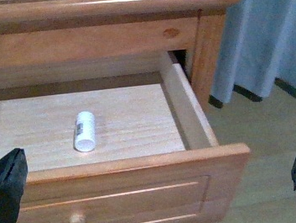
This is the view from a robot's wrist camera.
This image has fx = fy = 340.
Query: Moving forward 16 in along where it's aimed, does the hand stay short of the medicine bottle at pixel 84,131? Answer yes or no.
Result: no
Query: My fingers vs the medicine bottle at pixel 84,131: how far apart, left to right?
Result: 6.7 cm left, approximately.
